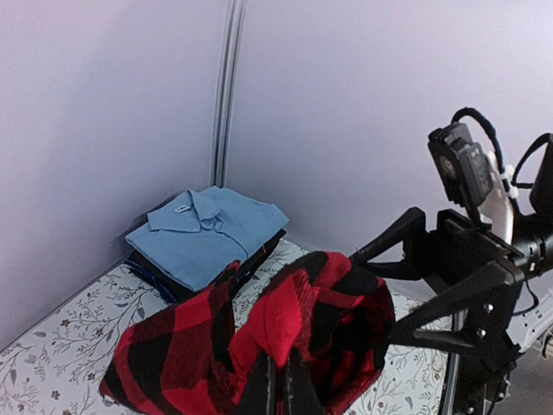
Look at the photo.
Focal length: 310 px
Question: How far into the scene is pixel (x=373, y=320), counting from the camera? Give it in millimetres.
Answer: 160

Question: Using depth, how far is pixel (x=466, y=224) from pixel (x=273, y=171)? Give it in millimetres.
Answer: 589

Question: Distance of pixel (x=485, y=239) from the lens? Give it in millimetres.
Answer: 184

